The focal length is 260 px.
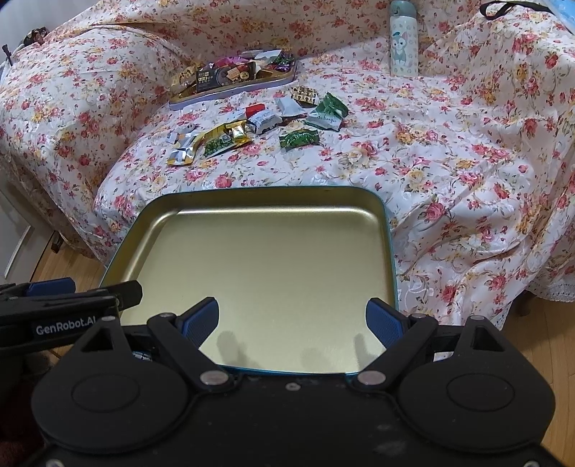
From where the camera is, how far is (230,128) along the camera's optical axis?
38.9 centimetres

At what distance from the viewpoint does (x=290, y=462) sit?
1.31 inches

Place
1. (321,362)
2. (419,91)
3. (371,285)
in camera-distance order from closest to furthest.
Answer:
(321,362) < (371,285) < (419,91)

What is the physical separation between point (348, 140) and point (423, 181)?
123 millimetres

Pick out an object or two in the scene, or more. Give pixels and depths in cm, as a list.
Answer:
- cartoon cat (403, 40): 43.1 cm

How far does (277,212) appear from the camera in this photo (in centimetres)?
32.1

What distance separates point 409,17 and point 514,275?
1.766ft

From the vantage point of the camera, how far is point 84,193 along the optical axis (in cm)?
41.0

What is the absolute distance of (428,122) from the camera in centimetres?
36.4

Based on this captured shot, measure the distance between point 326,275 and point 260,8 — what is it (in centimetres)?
61.5

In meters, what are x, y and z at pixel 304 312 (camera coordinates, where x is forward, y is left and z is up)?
(0.241, -0.009, -0.071)

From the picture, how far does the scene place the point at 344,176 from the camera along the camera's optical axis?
310mm

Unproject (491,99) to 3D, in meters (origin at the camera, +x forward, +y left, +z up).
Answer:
(0.316, -0.329, 0.227)

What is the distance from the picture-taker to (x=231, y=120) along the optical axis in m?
0.441

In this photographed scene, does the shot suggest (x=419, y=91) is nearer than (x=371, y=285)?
No

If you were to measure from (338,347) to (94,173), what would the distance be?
569mm

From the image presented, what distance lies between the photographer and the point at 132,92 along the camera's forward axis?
47.8 cm

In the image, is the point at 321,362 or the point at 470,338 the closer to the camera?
the point at 470,338
